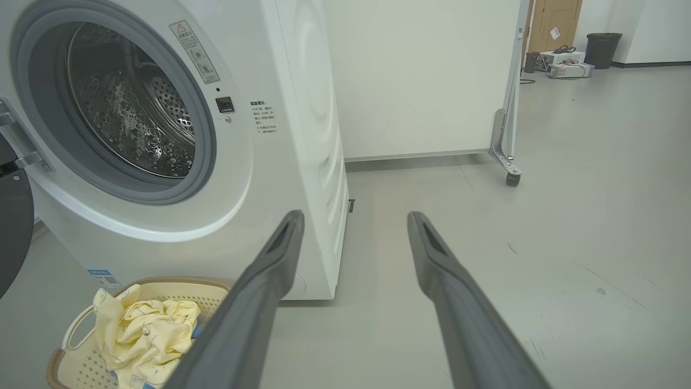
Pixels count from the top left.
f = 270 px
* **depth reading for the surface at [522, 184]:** 84.8 centimetres
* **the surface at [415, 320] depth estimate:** 50.9 centimetres
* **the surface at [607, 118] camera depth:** 122.9 centimetres
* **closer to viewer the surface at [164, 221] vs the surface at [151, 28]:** the surface at [151, 28]
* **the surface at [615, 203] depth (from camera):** 71.5 centimetres
